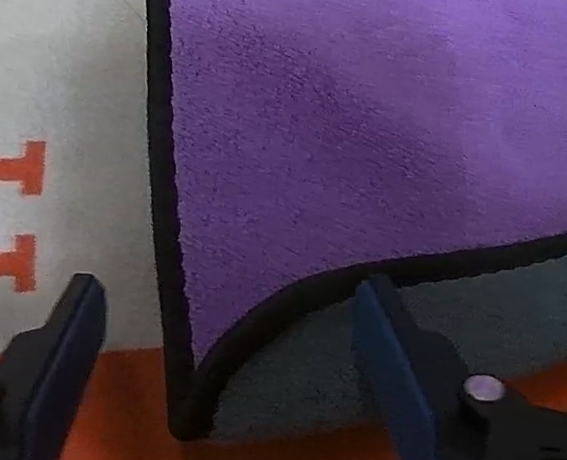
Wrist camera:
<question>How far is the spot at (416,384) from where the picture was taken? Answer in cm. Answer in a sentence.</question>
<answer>From the lens, the spot at (416,384) is about 8.7 cm away.</answer>
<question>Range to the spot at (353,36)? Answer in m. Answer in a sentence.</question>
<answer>The spot at (353,36) is at a depth of 0.164 m.</answer>
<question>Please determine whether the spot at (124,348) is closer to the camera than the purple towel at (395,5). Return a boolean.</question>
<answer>true</answer>
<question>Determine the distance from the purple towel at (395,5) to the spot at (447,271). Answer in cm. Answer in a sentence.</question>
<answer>A string stretched from the purple towel at (395,5) to the spot at (447,271) would measure 9.5 cm.</answer>
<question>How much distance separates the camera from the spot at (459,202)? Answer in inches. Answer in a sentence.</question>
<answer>The camera is separated from the spot at (459,202) by 6.5 in.</answer>
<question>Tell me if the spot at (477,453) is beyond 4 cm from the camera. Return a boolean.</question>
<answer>true</answer>
